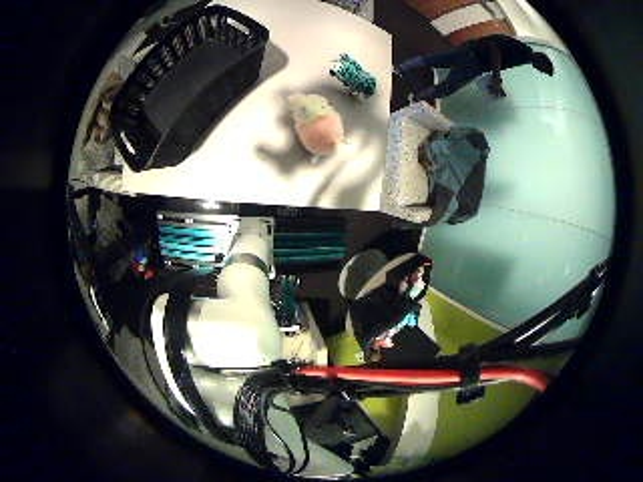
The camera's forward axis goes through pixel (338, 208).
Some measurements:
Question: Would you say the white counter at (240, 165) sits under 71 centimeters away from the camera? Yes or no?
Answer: yes

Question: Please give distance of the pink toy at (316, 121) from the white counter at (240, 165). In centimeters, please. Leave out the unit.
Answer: 20.2

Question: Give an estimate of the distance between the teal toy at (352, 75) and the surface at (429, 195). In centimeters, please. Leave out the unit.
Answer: 107.5

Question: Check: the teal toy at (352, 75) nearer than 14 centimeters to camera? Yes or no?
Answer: no

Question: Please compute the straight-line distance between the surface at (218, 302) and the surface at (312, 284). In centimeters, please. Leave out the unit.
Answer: 128.9

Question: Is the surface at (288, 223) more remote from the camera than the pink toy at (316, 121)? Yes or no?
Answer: yes

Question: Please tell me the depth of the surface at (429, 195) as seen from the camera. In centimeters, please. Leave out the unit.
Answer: 110.3

